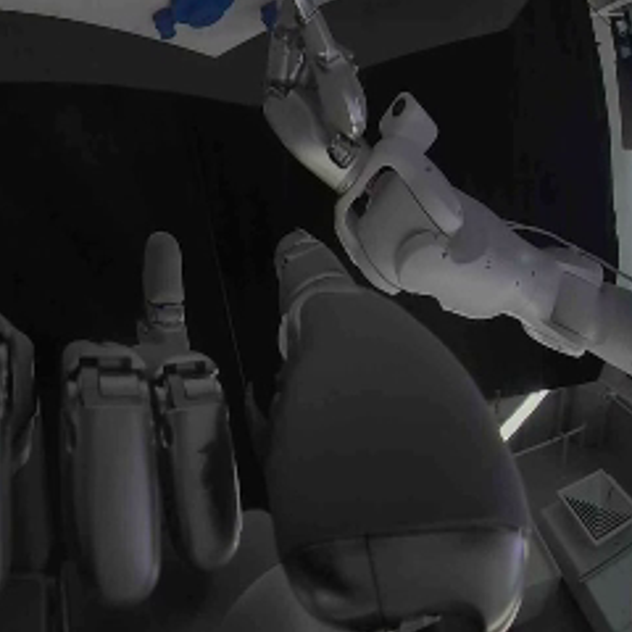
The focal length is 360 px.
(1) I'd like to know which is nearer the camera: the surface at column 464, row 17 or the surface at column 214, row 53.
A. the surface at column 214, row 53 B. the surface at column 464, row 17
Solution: A. the surface at column 214, row 53
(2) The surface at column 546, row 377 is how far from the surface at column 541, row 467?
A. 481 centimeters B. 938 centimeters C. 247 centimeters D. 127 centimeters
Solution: D. 127 centimeters
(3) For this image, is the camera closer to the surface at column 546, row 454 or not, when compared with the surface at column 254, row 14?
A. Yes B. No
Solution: B. No
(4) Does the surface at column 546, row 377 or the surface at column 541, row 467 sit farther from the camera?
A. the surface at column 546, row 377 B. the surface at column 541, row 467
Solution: B. the surface at column 541, row 467
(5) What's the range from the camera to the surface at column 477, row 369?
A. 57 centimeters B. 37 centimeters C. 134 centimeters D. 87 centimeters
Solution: C. 134 centimeters
